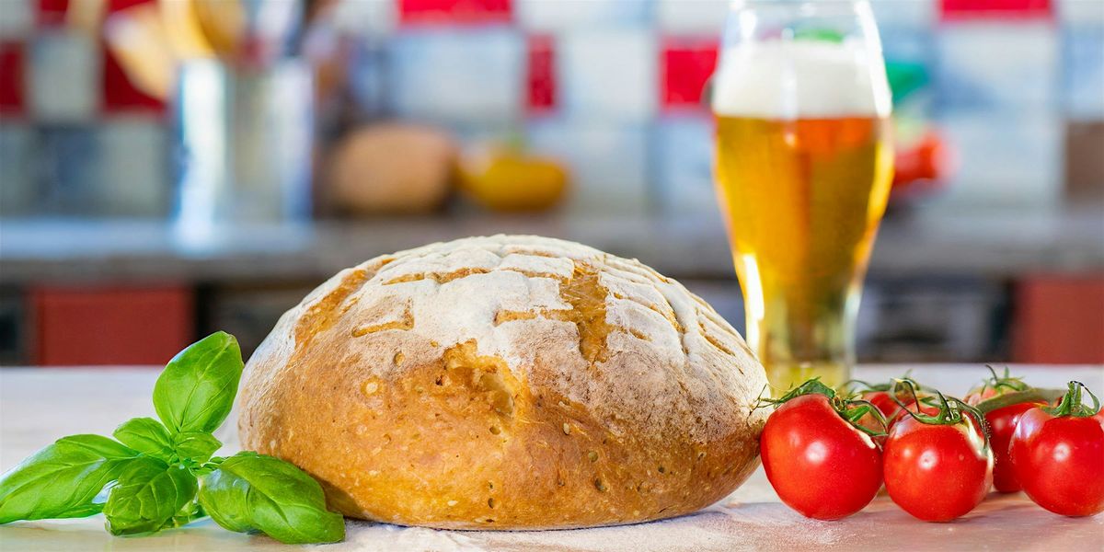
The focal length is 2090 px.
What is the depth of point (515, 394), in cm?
84.0
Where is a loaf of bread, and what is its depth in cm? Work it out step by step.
Pixel: (509, 390)
Edge pixels: (244, 381), (756, 398)
Size in the image = sqrt((756 - 244)^2 + (398 - 381)^2) = 512 px
Physical size ≈ 20.9 cm
Depth = focal length * physical size / size in the image = 2090 * 20.9 / 512 = 85.3 cm
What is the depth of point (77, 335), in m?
1.716
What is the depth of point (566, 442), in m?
0.832
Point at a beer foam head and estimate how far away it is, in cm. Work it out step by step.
Pixel: (801, 79)
Edge pixels: (716, 79), (888, 84)
Size in the image = sqrt((888 - 716)^2 + (84 - 79)^2) = 172 px
Physical size ≈ 8.3 cm
Depth = focal length * physical size / size in the image = 2090 * 8.3 / 172 = 100.9 cm
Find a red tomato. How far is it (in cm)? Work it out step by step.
Pixel: (819, 459)
Edge pixels: (774, 412), (863, 506)
Size in the image = sqrt((863 - 774)^2 + (506 - 412)^2) = 129 px
Physical size ≈ 5.2 cm
Depth = focal length * physical size / size in the image = 2090 * 5.2 / 129 = 84.2 cm
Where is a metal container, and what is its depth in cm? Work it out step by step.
Pixel: (243, 143)
Edge pixels: (230, 223), (254, 68)
Size in the image = sqrt((254 - 230)^2 + (223 - 68)^2) = 157 px
Physical size ≈ 14.9 cm
Depth = focal length * physical size / size in the image = 2090 * 14.9 / 157 = 198.4 cm
